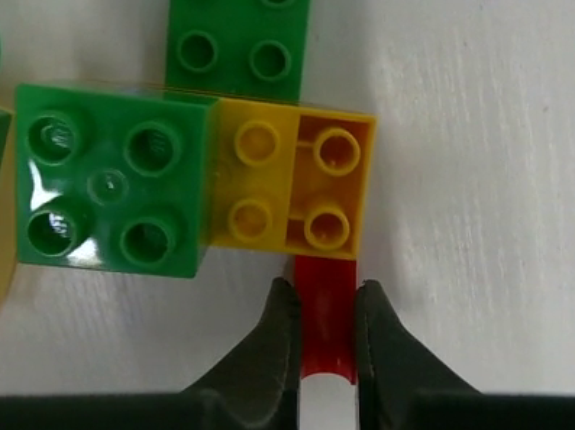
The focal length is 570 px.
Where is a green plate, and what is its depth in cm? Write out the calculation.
Location: (238, 18)
Edge pixels: (168, 13), (308, 28)
Size in the image = sqrt((308 - 168)**2 + (28 - 13)**2) = 141 px
Actual size ~ 3.1 cm
Distance from the camera = focal length * actual size / size in the image = 570 * 3.1 / 141 = 12.5 cm
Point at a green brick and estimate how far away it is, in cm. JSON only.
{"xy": [106, 196], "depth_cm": 9.7}
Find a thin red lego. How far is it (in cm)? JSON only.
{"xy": [328, 340], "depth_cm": 13.9}
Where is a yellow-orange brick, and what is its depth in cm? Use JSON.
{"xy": [296, 177], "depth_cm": 12.0}
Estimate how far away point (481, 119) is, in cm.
14.6
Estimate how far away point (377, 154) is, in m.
0.146
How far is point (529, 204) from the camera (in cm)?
15.2
